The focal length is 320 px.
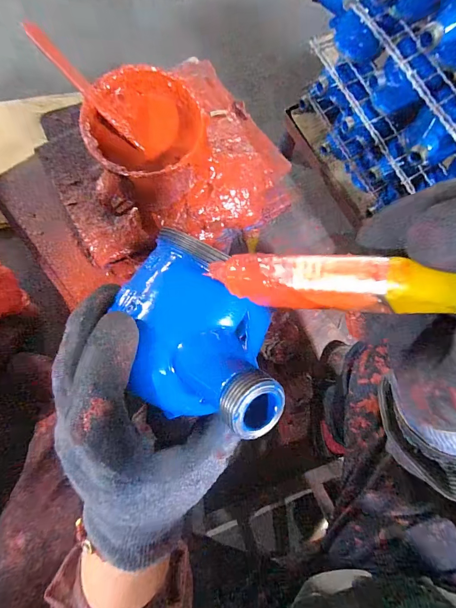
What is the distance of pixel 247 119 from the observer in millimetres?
509

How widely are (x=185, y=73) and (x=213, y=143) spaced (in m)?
0.15

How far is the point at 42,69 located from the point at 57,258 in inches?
43.08

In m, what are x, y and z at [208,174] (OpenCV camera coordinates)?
(-0.026, -0.167, 0.416)

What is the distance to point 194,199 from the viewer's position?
0.42m

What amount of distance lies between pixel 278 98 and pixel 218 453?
1.00 m

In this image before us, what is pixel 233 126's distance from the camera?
0.48m

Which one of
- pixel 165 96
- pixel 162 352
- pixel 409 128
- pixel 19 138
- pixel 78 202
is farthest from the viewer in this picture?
pixel 19 138

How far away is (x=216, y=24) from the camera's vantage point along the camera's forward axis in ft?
3.41

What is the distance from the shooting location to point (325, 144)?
2.118ft

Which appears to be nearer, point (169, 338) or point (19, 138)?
point (169, 338)

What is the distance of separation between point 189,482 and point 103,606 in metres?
0.10

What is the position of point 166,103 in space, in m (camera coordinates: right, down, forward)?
(-0.077, -0.252, 0.407)

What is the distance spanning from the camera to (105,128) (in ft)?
1.23

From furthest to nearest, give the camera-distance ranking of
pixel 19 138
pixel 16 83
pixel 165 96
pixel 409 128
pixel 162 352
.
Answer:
pixel 16 83 > pixel 19 138 > pixel 409 128 > pixel 165 96 > pixel 162 352

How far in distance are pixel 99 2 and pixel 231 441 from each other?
141.6 centimetres

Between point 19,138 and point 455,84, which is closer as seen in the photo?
point 455,84

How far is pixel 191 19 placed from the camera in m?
1.02

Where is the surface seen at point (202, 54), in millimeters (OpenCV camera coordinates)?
(-86, -839, 1086)

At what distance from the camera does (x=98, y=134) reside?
37.1 cm

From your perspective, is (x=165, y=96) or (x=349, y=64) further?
(x=349, y=64)

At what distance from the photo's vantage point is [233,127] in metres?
0.48

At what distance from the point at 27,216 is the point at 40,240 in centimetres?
3.9
